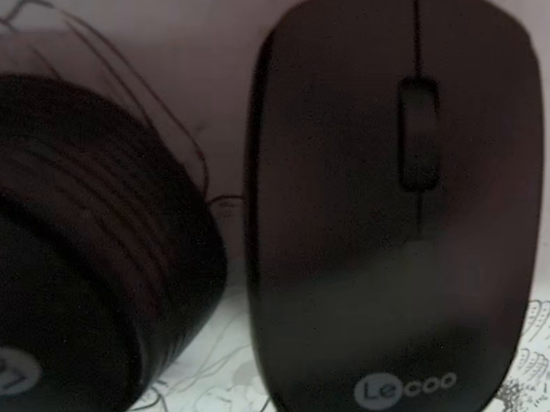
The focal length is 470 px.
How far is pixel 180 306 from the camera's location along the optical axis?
0.301ft

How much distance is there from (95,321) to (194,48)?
0.047m

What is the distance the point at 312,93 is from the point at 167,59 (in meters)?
0.035

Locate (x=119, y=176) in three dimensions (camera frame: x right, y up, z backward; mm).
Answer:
(-24, 4, -87)

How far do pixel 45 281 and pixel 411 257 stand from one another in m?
0.054

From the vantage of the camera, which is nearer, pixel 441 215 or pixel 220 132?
pixel 441 215

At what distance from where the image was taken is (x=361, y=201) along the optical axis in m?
0.072

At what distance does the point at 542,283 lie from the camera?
4.60 inches

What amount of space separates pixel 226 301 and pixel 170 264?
0.094 feet

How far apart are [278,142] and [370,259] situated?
2.3cm

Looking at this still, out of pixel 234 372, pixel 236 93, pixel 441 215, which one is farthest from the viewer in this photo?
pixel 234 372

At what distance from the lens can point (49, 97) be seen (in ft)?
0.292

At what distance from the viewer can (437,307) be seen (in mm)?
79

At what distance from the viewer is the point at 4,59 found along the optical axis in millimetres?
94

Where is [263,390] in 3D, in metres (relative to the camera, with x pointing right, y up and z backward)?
(-0.002, -0.045, -0.127)

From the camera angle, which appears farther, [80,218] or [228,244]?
[228,244]

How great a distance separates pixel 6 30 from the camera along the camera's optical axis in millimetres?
92

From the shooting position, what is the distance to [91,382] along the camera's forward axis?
0.277ft

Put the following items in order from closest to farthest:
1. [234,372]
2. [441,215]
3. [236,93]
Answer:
[441,215] < [236,93] < [234,372]

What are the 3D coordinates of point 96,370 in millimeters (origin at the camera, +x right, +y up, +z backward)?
(-27, -25, -84)

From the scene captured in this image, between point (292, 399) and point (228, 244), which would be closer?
point (292, 399)

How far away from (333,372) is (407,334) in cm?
1.5

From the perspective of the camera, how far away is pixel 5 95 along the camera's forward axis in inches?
3.42
